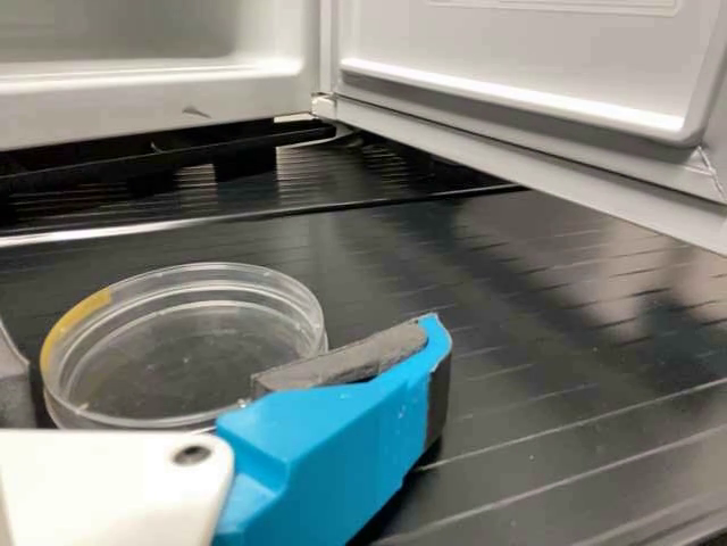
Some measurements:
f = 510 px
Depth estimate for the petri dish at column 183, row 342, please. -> Approx. 20.4 cm
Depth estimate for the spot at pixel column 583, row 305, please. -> Approx. 24.3 cm
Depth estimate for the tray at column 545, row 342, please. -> Approx. 21.4 cm
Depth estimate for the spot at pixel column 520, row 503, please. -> Approx. 14.5 cm
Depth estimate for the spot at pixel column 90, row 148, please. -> Approx. 33.3 cm
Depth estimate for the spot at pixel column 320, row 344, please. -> Approx. 18.2 cm
